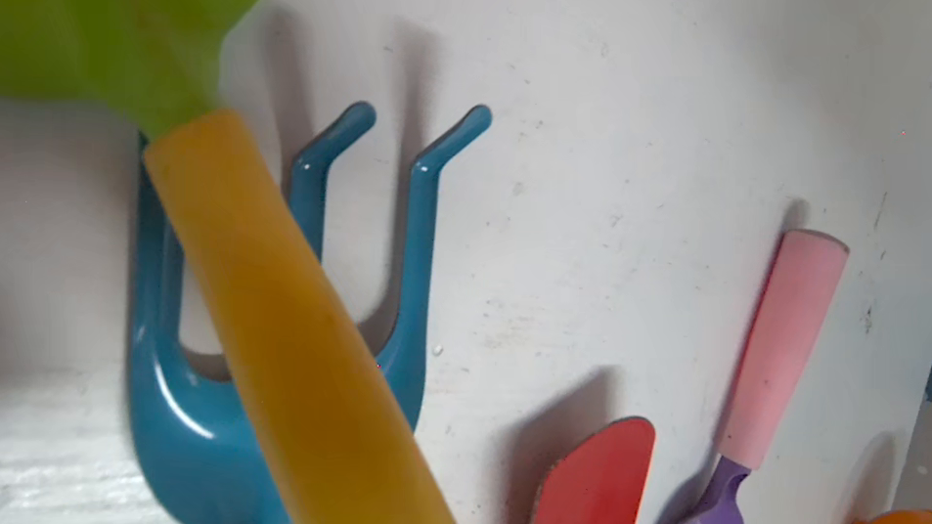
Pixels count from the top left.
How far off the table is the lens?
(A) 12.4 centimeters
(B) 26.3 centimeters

(A)

